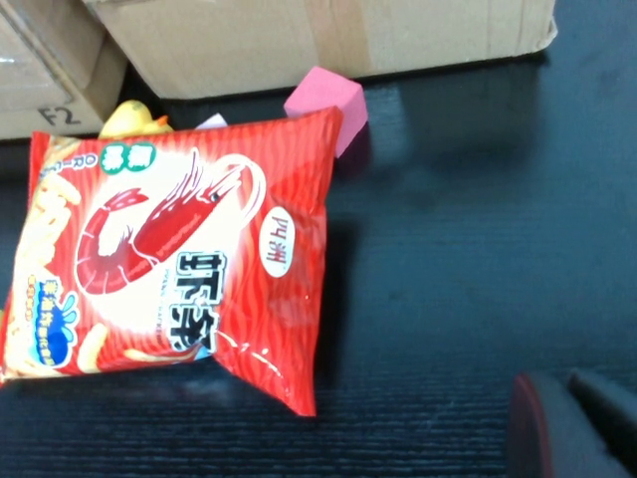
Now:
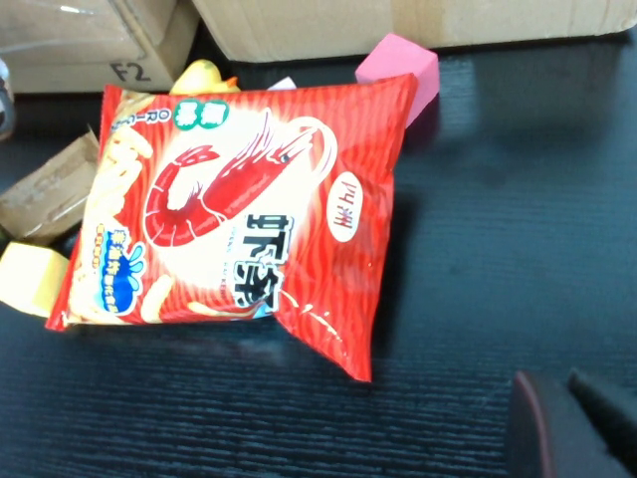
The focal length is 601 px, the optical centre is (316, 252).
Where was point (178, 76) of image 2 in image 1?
[108, 118]
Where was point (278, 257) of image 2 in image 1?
[212, 297]
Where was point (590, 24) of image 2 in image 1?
[507, 46]
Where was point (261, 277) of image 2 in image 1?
[196, 319]
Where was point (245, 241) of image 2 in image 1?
[179, 283]
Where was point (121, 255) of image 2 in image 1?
[54, 305]
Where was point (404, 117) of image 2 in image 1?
[331, 149]
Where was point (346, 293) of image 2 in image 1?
[284, 328]
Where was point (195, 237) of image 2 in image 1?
[128, 283]
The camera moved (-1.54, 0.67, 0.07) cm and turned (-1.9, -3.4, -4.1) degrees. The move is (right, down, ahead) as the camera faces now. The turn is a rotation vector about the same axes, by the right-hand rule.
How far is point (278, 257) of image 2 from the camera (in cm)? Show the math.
Same point in image 1: (212, 297)
Lens distortion: small
With the camera's turn undone = (212, 297) rotated by (1.9, 3.4, 4.1) degrees = (246, 271)
Parallax in x = 246 - 278 = -32 px
Pixels from centre = 246 - 316 = -70 px
Depth = (focal length · move right - pixels from centre · move ahead) / parallax = (601 · (-1.54) - (-70) · 0.07) / (-32) = (-925.54 - (-4.9)) / (-32) = -920.64 / (-32) = 28.8 cm
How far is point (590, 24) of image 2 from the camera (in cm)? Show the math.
Same point in image 1: (507, 46)
Lens distortion: small
With the camera's turn undone = (507, 46) rotated by (1.9, 3.4, 4.1) degrees = (565, 35)
Parallax in x = 565 - 590 = -25 px
Pixels from centre = 565 - 316 = 249 px
Depth = (focal length · move right - pixels from centre · move ahead) / parallax = (601 · (-1.54) - 249 · 0.07) / (-25) = (-925.54 - 17.43) / (-25) = -942.97 / (-25) = 37.7 cm
